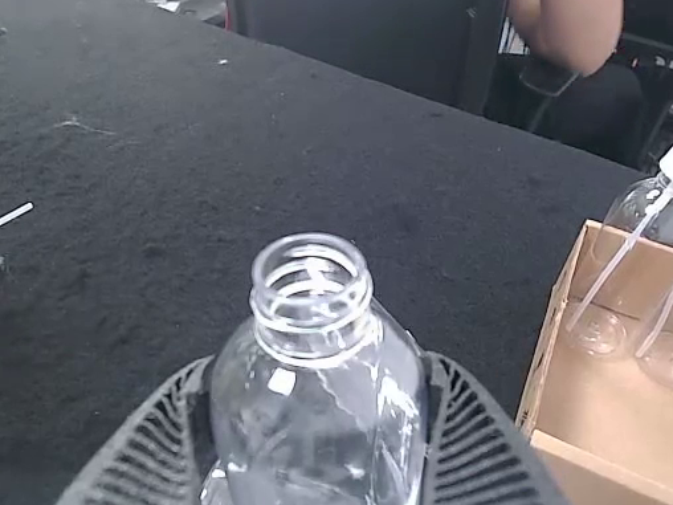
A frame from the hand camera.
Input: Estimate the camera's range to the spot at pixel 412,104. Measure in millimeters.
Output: roughly 578 millimeters
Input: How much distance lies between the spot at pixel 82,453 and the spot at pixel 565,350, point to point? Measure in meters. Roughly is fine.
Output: roughly 0.28 meters
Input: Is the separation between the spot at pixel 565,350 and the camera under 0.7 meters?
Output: yep
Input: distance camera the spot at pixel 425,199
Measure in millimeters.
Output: roughly 474 millimeters
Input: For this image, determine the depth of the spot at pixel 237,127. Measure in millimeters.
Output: roughly 527 millimeters
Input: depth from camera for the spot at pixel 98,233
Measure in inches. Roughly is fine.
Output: roughly 16 inches
